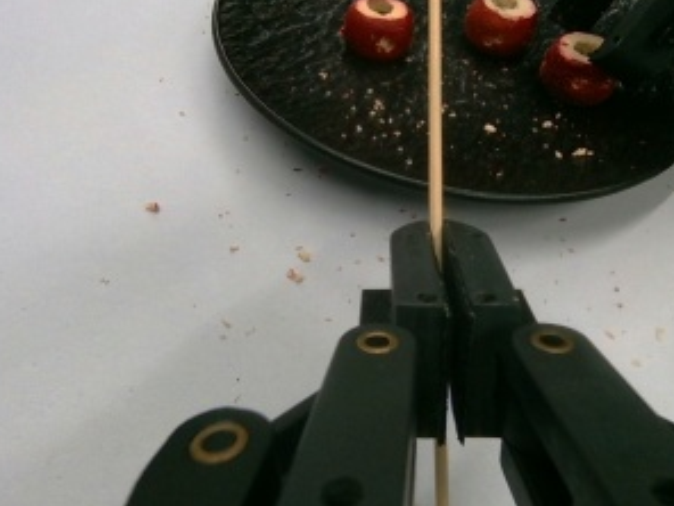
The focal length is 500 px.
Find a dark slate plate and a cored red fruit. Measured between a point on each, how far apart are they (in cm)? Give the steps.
Dark slate plate: at (533, 149), depth ≈ 18.1 cm
Cored red fruit: at (379, 26), depth ≈ 19.9 cm
Gap across the image ≈ 7.8 cm
Depth gap = 19.9 - 18.1 = 1.8 cm
Straight-line distance = sqrt(gap across the image^2 + depth gap^2) = sqrt(7.8^2 + 1.8^2) = 8.0 cm
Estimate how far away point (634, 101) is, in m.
0.204
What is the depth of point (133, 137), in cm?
18.3
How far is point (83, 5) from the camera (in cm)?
22.9
